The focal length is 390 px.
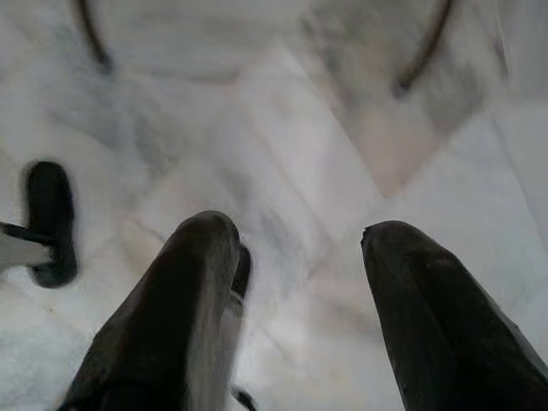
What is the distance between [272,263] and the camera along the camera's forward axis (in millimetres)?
654

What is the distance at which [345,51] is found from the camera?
637mm

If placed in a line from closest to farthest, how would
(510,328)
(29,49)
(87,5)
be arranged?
1. (510,328)
2. (87,5)
3. (29,49)

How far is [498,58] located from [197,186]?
1.832ft

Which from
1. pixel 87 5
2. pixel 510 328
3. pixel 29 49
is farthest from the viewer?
pixel 29 49

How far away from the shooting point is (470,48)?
2.132ft

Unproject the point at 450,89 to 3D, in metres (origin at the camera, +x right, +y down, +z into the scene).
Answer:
(0.300, -0.198, 0.652)

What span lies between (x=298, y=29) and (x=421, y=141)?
10.95 inches

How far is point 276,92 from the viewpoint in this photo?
2.082 feet

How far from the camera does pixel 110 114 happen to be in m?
0.62

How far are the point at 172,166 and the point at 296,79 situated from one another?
0.25m

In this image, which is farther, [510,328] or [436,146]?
[436,146]

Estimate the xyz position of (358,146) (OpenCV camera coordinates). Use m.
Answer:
(0.142, -0.099, 0.648)

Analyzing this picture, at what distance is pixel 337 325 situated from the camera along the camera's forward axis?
0.67m

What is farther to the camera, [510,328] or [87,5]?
[87,5]

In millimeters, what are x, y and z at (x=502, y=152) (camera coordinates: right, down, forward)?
(401, -94, 668)

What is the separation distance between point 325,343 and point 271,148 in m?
0.35

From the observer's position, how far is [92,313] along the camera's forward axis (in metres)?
0.64

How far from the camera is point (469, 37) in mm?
649

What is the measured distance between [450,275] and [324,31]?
2.107 ft

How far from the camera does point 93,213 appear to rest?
627 millimetres

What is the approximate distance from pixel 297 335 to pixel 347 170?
29.6 cm

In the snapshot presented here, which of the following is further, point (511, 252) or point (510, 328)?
point (511, 252)
